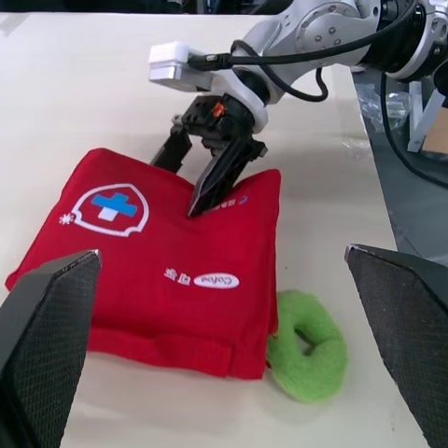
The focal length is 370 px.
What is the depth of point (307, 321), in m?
0.248
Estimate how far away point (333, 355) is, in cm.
23.3
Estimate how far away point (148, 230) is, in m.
0.262
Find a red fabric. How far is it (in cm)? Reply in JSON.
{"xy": [161, 315], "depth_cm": 21.8}
